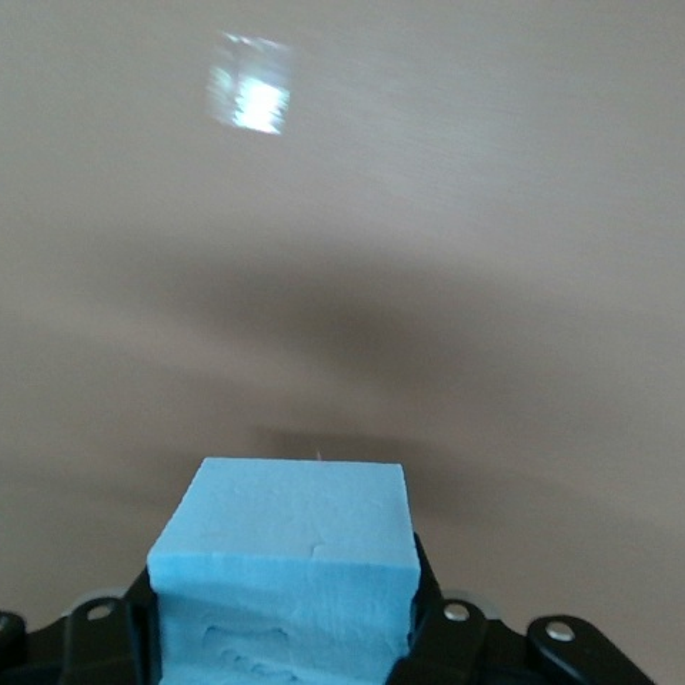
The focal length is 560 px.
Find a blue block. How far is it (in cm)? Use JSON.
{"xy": [284, 562], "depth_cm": 12.3}
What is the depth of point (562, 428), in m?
0.227
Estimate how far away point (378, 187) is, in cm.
20.7
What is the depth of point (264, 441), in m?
0.240
